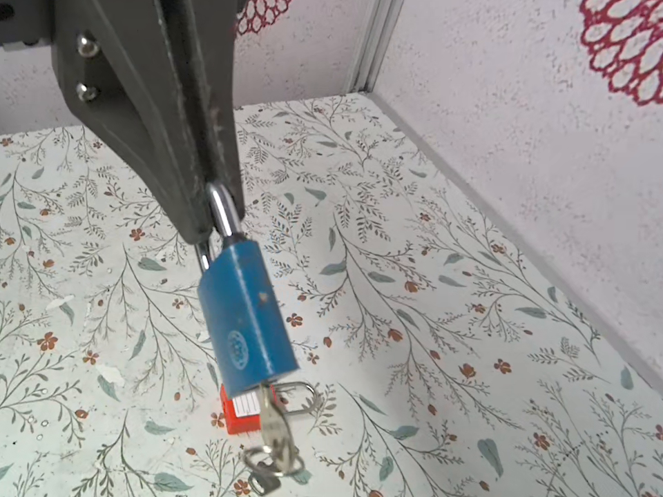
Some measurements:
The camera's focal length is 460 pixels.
Query: Find the depth of pixel (299,475).
Options: 54.6 centimeters | 26.4 centimeters | 37.9 centimeters | 18.3 centimeters
Result: 37.9 centimeters
Query: How far off is pixel (173,272) from whoever took this picture?
Options: 48.7 centimeters | 23.1 centimeters
Result: 48.7 centimeters
Query: Say which is more distant from the camera: pixel (223,308) or pixel (533,50).
Options: pixel (223,308) | pixel (533,50)
Result: pixel (533,50)
Query: Tell me which of pixel (251,185) and pixel (173,297) sits nearer to the lens.
Options: pixel (251,185) | pixel (173,297)
Result: pixel (173,297)
Query: So how far is pixel (533,50) from pixel (499,231)?
Options: 2.0 centimeters | 21.0 centimeters | 9.6 centimeters | 4.4 centimeters
Result: 21.0 centimeters
Query: Estimate how far from the lens pixel (499,231) is.
Options: 130.6 centimeters | 35.7 centimeters | 250.0 centimeters | 68.3 centimeters
Result: 68.3 centimeters
Query: Measure pixel (173,297) to pixel (173,272), straight line.
Options: 2.0 centimeters | 3.4 centimeters | 1.2 centimeters
Result: 3.4 centimeters
